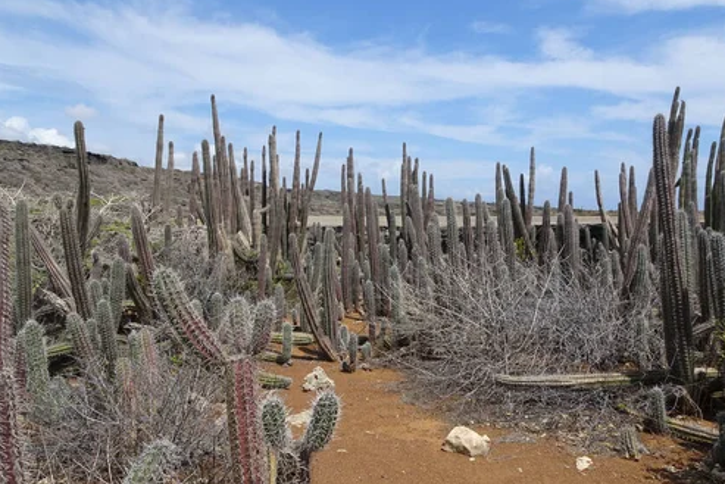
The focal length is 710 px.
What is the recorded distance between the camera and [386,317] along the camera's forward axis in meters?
9.14

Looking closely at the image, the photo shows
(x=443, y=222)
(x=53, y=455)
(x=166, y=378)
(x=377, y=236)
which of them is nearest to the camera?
(x=53, y=455)

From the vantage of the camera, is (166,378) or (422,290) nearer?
(166,378)

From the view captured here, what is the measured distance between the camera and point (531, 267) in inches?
321

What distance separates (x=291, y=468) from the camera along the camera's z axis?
325cm

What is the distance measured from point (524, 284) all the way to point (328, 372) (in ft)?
7.60

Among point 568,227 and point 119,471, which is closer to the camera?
point 119,471

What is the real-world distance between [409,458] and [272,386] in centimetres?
186

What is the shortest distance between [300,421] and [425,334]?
8.71 feet

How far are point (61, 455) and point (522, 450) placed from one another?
124 inches

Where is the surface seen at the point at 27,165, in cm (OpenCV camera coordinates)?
(-1117, -254, 2407)

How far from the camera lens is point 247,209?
11.4 metres

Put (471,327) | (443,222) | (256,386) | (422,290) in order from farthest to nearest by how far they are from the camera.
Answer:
(443,222)
(422,290)
(471,327)
(256,386)

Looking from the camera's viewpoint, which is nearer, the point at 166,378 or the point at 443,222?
the point at 166,378

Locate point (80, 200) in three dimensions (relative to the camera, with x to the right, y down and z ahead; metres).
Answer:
(-3.05, -0.44, 7.78)

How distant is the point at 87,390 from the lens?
495 centimetres

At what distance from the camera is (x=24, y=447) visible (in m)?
2.62

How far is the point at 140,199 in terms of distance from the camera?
46.6ft

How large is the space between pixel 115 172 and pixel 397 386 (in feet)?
77.7

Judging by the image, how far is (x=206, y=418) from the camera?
4.54 m

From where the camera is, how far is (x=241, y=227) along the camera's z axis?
1085 centimetres

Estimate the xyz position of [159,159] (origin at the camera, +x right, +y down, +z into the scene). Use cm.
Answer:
(-330, -134, 1168)

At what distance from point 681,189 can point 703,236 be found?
418cm
